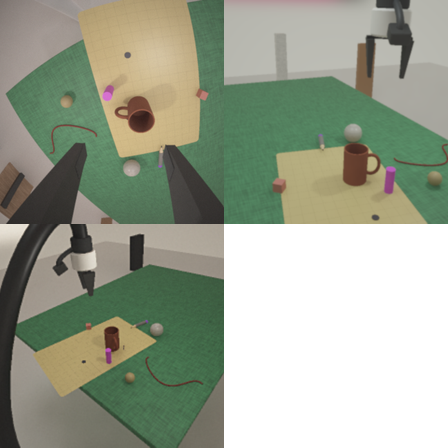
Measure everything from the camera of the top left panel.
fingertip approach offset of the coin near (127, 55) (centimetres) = 32.4
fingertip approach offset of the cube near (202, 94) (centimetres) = 30.3
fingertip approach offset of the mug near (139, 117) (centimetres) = 30.9
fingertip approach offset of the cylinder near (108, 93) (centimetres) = 25.6
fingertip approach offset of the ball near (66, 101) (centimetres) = 28.7
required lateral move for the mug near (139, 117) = right
